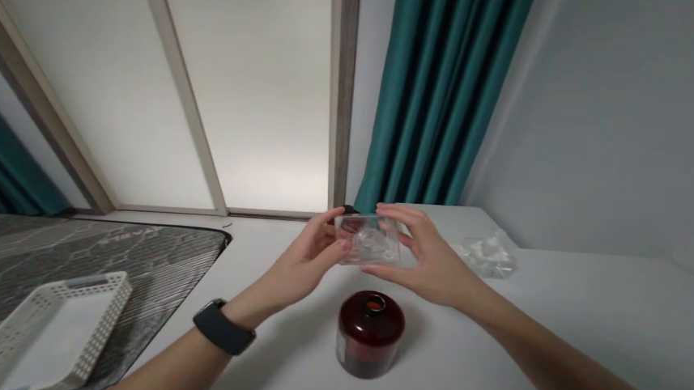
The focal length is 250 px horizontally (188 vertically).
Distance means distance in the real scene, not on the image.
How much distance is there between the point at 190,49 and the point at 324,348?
1.53 meters

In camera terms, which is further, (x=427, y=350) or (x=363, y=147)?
(x=363, y=147)

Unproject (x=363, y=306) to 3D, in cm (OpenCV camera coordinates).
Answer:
(1.7, 16.0, 29.3)

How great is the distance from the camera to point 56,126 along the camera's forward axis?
4.295 feet

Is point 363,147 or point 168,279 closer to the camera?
point 168,279

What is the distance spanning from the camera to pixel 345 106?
1122 mm

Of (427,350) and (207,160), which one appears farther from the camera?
(207,160)

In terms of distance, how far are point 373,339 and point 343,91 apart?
112.4 centimetres

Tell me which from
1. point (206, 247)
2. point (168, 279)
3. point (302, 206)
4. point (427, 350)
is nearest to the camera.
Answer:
point (427, 350)

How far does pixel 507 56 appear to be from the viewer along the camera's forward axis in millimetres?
865

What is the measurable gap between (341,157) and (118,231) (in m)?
1.00

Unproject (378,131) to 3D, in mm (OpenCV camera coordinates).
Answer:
(135, -368, 1088)

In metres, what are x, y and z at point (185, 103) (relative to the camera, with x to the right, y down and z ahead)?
(-0.871, -0.654, 1.259)

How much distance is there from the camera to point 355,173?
133.6 centimetres

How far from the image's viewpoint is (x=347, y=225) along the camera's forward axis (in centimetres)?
34.0

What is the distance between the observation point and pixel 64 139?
1.39m

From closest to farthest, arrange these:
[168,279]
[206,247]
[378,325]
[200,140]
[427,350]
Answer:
[378,325] → [427,350] → [168,279] → [206,247] → [200,140]

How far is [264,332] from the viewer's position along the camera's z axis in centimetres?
37.4

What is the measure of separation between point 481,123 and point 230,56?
1.19m

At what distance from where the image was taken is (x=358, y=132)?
1179 millimetres

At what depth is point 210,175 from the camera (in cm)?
163.4

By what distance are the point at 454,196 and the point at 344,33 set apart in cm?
110.0

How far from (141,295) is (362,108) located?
44.10 inches
